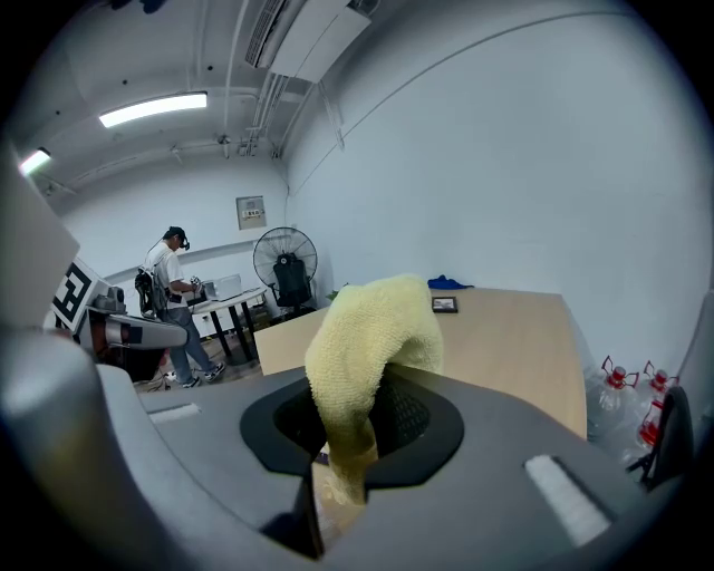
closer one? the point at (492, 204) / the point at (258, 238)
the point at (492, 204)
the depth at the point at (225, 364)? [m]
1.57 m
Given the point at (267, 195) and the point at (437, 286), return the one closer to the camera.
the point at (437, 286)
